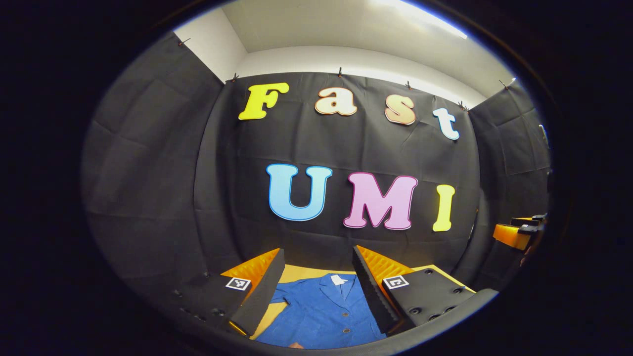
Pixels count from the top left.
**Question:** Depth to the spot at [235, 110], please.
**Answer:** 855 mm

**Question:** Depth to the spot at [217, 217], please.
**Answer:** 801 mm

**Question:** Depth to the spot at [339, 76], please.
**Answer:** 794 mm

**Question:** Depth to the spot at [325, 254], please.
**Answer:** 763 mm

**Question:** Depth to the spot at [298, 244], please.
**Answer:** 779 mm

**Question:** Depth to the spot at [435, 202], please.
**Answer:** 664 mm

